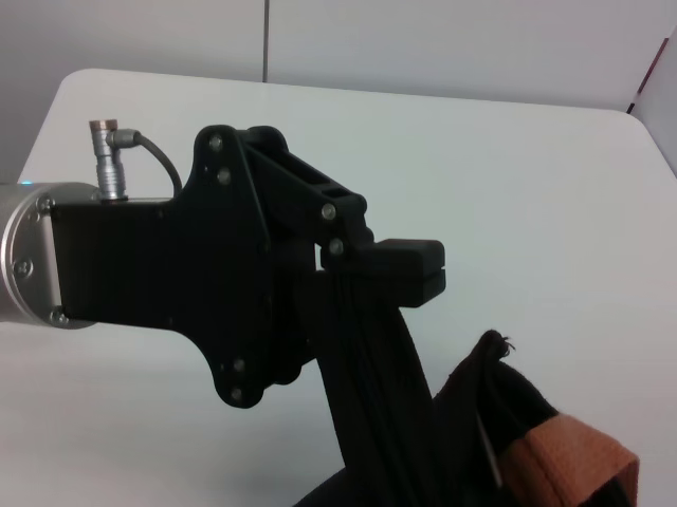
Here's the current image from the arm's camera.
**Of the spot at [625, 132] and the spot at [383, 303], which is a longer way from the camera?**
The spot at [625, 132]

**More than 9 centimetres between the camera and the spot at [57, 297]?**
Yes

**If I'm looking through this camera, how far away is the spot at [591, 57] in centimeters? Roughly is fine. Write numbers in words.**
Sixty-seven centimetres

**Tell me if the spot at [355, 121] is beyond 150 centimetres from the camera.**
No

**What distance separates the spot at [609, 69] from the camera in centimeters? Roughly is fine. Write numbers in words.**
Sixty-eight centimetres

